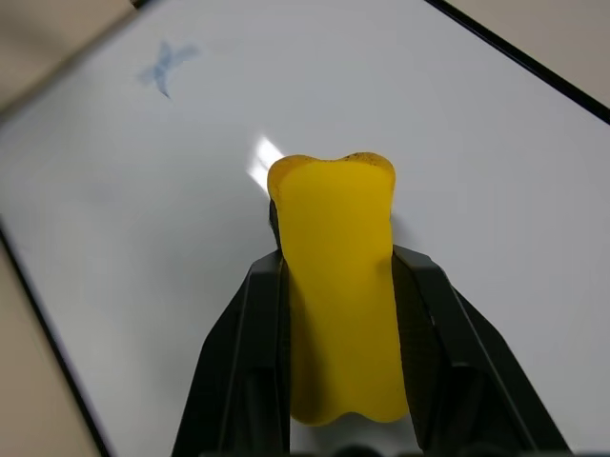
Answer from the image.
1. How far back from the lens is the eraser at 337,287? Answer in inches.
3.6 inches or so.
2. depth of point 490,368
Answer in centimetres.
Somewhere near 6.2 centimetres.
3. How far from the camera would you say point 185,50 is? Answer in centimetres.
I'd estimate 18.8 centimetres.
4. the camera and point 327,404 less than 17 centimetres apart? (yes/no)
Yes
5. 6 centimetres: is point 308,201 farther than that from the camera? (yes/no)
Yes
